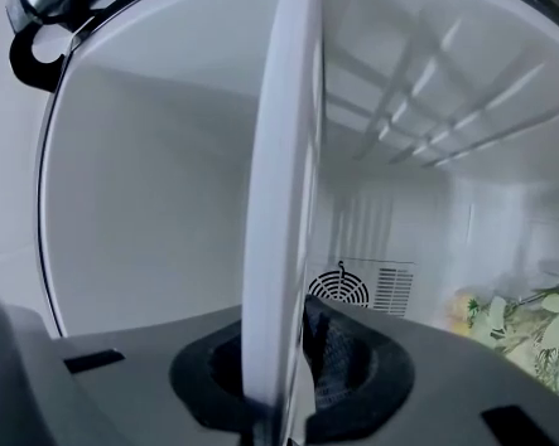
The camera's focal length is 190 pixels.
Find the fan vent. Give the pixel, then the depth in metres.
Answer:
(338,289), 0.205m
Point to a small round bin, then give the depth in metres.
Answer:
I can't tell, because I don't see any small round bin.
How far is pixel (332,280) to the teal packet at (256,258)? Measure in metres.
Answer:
I can't tell, because I don't see any teal packet.
